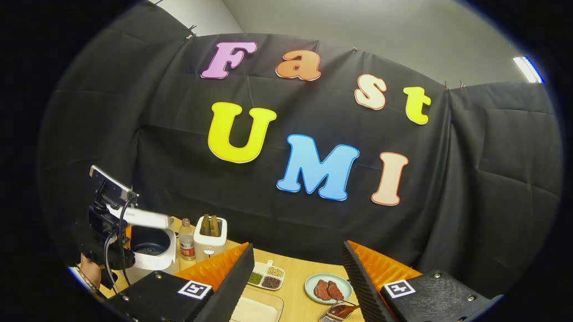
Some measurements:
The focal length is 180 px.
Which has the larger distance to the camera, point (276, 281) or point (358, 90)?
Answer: Point (358, 90).
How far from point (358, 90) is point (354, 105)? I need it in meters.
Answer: About 0.110 m.
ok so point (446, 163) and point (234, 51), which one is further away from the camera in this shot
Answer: Point (234, 51).
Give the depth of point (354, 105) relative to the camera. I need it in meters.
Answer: About 0.816 m.
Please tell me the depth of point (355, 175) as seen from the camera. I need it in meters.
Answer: About 0.811 m.
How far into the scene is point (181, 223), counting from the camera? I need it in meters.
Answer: About 0.786 m.
